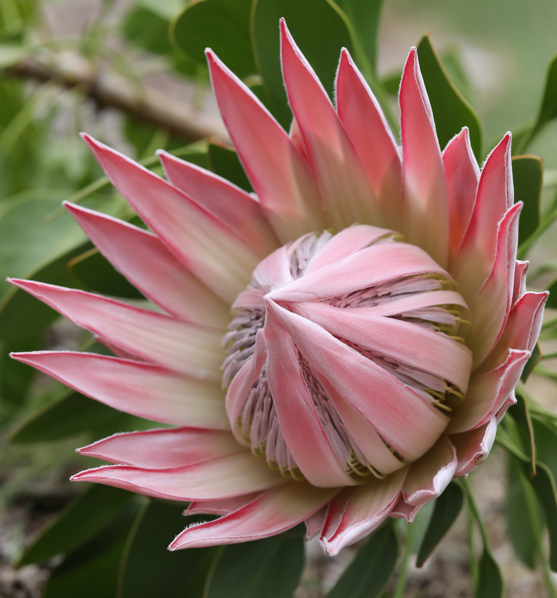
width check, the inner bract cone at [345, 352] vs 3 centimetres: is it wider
Yes.
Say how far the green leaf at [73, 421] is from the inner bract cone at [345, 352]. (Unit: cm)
15.2
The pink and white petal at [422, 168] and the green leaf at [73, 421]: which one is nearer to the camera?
pink and white petal
